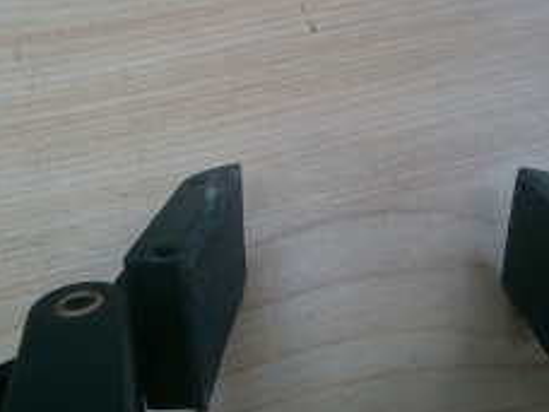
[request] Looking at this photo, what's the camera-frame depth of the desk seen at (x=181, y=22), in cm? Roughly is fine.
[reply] Approximately 15 cm.
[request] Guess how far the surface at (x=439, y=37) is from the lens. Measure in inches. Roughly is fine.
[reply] 5 in, roughly.
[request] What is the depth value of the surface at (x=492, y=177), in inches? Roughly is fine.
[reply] That's 5 in.
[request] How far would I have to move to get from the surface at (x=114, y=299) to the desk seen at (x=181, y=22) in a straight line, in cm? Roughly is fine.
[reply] 10 cm or so.
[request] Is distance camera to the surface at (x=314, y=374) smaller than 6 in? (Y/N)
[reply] Y
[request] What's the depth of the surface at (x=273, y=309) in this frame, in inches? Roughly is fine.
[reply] Around 4 in.
